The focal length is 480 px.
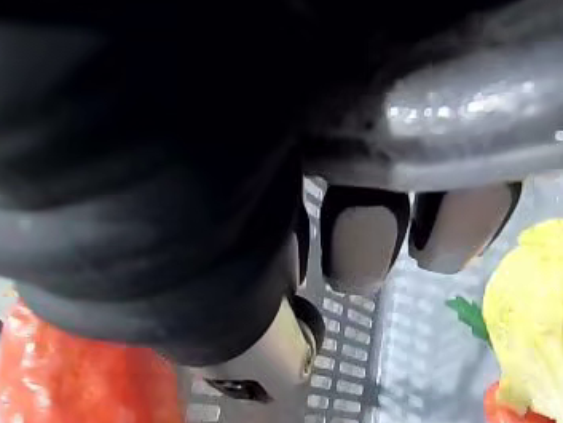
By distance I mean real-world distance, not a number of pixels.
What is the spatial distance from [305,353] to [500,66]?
7.2 cm

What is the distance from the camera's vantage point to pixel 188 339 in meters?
0.075

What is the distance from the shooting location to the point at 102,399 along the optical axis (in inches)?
4.56

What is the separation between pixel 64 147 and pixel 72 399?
8.8 centimetres

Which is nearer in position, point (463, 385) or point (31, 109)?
point (31, 109)

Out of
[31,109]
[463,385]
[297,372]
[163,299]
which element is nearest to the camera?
[31,109]

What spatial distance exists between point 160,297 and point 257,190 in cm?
2.1

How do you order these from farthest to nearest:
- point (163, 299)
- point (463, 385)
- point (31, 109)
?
point (463, 385) → point (163, 299) → point (31, 109)

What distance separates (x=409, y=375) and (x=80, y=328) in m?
0.334

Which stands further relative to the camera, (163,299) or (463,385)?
(463,385)

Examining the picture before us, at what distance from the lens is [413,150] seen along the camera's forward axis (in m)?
0.064

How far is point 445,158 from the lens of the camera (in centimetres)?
6.3

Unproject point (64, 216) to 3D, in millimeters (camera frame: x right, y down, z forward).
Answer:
(-26, 1, 58)

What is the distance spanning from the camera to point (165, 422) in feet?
0.397

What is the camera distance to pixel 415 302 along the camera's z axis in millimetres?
375

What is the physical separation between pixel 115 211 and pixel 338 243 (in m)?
0.049

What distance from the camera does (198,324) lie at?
2.89 inches

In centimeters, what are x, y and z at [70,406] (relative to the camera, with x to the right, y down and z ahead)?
(-5.3, 4.9, 11.3)

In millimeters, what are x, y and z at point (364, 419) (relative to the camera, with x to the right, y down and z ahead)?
(66, 163, 361)

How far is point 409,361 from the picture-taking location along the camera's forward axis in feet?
1.195

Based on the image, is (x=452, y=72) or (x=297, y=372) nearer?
(x=452, y=72)

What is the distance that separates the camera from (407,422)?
0.348m

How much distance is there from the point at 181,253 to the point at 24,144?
22mm
